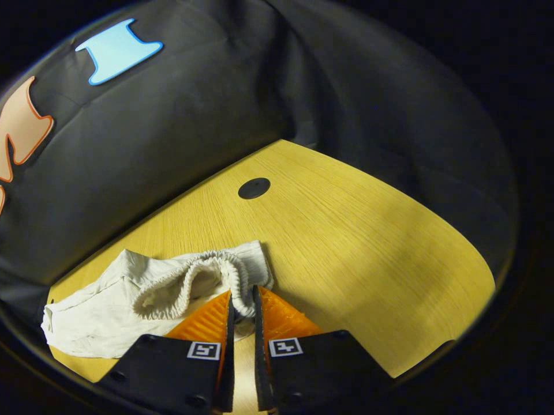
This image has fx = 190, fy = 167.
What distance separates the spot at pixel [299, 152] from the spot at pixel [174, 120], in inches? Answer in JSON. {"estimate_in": 9.5}
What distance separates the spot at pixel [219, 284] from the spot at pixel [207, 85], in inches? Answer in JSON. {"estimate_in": 14.2}
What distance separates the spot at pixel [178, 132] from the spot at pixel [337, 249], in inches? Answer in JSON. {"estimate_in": 13.0}
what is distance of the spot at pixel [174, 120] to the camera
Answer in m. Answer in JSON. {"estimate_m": 0.261}
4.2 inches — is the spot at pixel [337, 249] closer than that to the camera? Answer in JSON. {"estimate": false}
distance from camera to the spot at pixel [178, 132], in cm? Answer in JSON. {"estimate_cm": 27.8}
